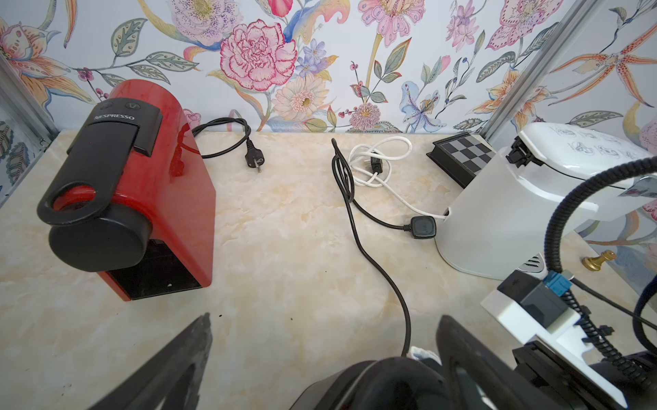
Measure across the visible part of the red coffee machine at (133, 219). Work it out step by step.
Actual size ≈ 22.1 cm
Edges: (90, 113), (163, 294)
Size in pixels = √((163 - 90)² + (294 - 113)²) = 195 px
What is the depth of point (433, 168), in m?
0.608
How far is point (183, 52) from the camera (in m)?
0.452
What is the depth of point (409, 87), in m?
0.627
